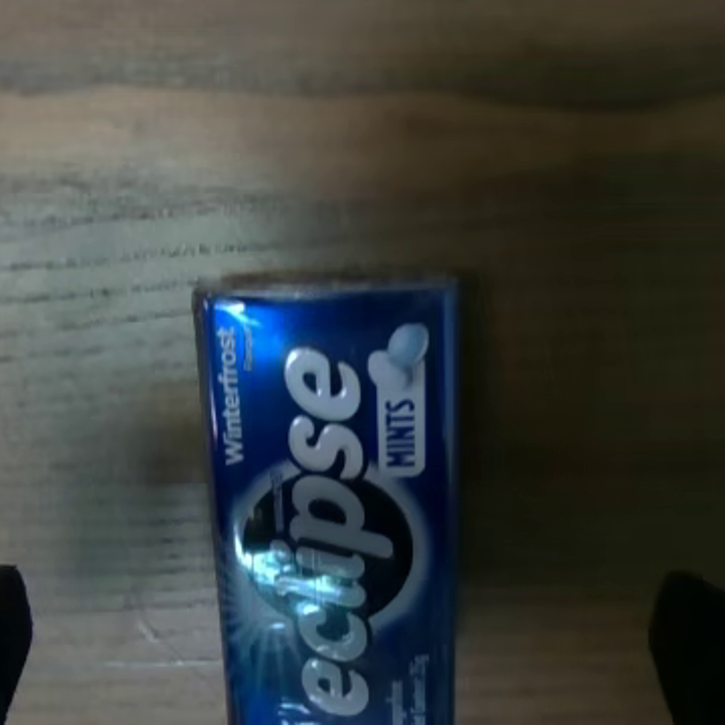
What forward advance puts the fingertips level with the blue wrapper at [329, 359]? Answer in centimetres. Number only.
1.1
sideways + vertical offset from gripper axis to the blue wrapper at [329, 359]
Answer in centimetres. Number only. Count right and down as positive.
[-0.3, -3.0]
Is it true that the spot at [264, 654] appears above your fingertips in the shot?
nope
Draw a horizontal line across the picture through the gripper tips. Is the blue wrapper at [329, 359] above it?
yep
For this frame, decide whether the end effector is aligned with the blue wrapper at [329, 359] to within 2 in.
yep
